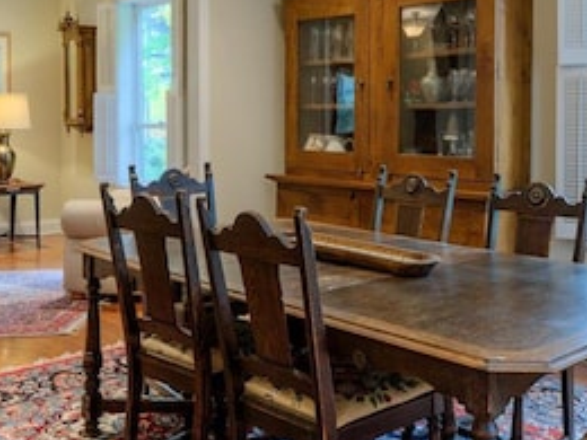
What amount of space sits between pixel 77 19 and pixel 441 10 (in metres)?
4.87

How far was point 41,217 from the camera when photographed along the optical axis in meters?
7.91

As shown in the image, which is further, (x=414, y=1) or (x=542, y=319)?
(x=414, y=1)

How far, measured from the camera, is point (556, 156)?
3564mm

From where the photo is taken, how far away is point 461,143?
12.2 feet

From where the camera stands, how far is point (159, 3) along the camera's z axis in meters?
6.66

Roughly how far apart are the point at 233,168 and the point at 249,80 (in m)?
0.56

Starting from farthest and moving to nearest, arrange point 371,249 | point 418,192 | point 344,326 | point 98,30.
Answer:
point 98,30
point 418,192
point 371,249
point 344,326

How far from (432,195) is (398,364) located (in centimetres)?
138

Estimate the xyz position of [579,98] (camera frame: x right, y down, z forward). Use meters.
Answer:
(1.35, -0.58, 3.43)

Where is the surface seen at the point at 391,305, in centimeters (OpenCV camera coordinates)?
(25, 21, 185)

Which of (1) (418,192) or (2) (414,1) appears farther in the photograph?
(2) (414,1)

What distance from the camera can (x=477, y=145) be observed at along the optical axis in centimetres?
359

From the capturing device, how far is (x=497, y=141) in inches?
138

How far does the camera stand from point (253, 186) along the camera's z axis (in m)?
4.76

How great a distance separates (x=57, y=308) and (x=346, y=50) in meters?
2.40

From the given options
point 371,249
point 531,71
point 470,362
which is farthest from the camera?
point 531,71

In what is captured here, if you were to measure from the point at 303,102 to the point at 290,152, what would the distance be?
31cm

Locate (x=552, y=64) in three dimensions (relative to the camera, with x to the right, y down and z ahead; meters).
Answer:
(1.28, -0.77, 3.59)

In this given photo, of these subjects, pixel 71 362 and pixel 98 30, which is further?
pixel 98 30

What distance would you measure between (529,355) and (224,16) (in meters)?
3.52

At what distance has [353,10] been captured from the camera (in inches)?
162

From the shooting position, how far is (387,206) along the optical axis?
402cm
